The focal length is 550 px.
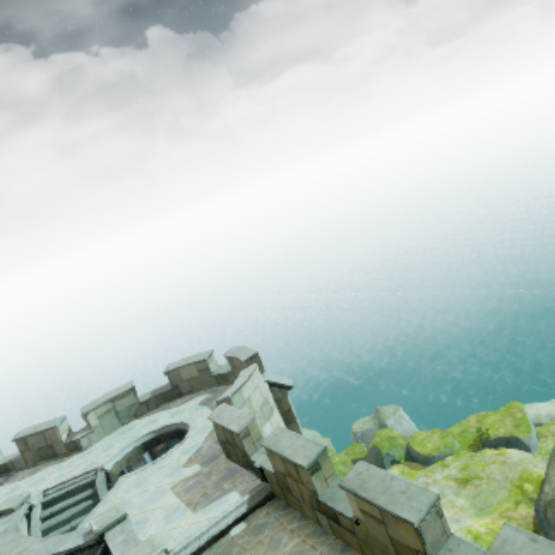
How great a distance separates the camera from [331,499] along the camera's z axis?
1245 centimetres

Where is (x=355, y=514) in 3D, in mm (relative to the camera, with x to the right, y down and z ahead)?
(1650, 4637, 11417)

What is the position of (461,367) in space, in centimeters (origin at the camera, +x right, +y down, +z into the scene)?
(2308, 1102, 6696)

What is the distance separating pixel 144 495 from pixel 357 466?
9453 millimetres

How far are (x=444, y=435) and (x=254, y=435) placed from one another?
17.7m

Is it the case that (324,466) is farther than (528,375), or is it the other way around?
(528,375)

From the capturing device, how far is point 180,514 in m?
16.4

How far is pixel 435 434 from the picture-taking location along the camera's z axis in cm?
3097

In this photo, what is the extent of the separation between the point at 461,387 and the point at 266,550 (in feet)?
184

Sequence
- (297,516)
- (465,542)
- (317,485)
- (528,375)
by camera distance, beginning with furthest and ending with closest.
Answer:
(528,375) > (297,516) > (317,485) > (465,542)

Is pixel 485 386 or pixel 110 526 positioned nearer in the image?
pixel 110 526

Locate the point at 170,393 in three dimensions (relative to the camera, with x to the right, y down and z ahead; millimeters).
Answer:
(-4547, 5057, 26550)

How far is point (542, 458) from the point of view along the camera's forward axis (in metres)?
27.5

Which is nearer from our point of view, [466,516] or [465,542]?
[465,542]

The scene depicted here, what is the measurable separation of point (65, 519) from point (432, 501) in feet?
54.0

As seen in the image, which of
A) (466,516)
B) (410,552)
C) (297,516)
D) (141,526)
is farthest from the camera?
(466,516)

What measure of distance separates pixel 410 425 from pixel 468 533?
57.2 ft

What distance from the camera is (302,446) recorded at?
43.9 feet

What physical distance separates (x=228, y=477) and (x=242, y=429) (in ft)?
6.20

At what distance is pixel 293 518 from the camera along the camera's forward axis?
1435cm

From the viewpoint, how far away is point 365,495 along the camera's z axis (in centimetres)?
1057

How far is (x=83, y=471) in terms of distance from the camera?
22.8m

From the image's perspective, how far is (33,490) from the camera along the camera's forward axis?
76.9ft
